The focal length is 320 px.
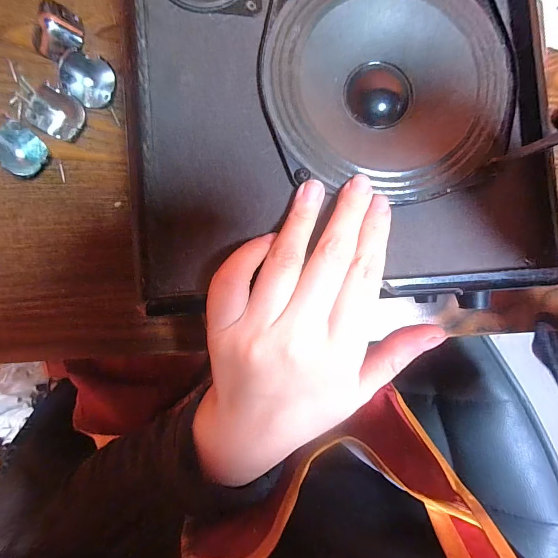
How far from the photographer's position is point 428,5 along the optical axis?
16.7 centimetres

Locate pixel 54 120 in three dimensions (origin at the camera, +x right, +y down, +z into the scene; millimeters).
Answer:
(-159, -112, 219)

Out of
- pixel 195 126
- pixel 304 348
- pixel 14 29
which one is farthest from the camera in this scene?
pixel 14 29

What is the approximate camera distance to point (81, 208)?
23.1 centimetres

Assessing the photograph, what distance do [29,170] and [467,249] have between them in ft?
0.90

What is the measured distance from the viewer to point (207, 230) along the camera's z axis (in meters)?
0.15

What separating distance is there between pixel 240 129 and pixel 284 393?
0.13 metres

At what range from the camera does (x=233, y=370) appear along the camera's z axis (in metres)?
0.14

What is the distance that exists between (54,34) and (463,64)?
262mm

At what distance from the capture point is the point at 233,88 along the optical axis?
0.511 ft

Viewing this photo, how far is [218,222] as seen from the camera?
155mm

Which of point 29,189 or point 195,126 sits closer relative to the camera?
point 195,126

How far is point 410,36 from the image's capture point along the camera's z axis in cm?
17.3

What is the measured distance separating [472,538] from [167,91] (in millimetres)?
270

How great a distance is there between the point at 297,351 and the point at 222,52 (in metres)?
0.15

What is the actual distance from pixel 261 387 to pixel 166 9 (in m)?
0.18

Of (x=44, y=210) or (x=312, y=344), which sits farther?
(x=44, y=210)

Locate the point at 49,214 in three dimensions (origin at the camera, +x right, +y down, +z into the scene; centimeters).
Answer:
(-16.7, -4.7, 22.8)

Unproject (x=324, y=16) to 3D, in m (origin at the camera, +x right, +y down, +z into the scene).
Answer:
(0.023, -0.134, 0.161)

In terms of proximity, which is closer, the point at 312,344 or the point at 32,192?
the point at 312,344

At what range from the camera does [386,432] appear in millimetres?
257

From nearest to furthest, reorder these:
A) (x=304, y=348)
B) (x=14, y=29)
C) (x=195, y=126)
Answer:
(x=304, y=348) < (x=195, y=126) < (x=14, y=29)

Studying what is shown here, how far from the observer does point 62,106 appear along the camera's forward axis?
21.7 centimetres
